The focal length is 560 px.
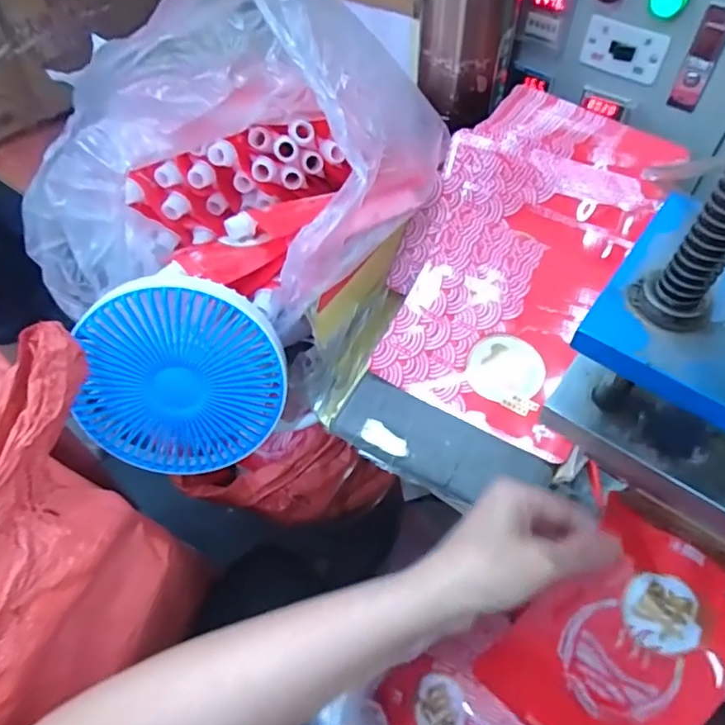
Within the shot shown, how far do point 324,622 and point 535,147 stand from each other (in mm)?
443

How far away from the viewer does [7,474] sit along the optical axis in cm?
34.9

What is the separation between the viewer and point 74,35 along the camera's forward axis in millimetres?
732

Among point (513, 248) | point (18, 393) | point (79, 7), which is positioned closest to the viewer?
point (18, 393)

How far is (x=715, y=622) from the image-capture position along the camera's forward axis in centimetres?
33.9

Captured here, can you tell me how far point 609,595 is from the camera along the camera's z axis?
1.107 ft

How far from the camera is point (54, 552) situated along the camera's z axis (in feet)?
1.243

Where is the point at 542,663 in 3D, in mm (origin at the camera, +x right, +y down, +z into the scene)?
(112, 187, 344)

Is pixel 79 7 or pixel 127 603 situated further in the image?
pixel 79 7

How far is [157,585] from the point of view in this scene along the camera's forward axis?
1.574 ft

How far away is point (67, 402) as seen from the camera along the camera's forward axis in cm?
39.0

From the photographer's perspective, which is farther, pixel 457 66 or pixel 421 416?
pixel 457 66

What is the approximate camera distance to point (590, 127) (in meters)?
0.512

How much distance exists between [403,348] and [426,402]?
0.051 m

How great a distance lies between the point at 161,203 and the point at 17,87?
1.185 ft

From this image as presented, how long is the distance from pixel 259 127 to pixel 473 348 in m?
0.300

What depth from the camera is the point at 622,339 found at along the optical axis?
9.47 inches

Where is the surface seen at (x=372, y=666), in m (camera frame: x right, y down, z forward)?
(0.006, 0.166, 0.305)

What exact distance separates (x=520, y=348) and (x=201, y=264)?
0.285 meters

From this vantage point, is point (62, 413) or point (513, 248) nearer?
point (62, 413)

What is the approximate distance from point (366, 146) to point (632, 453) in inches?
10.15

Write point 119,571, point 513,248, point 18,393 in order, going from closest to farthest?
point 18,393 < point 119,571 < point 513,248

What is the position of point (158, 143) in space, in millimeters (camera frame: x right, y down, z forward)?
(-165, -177, 454)
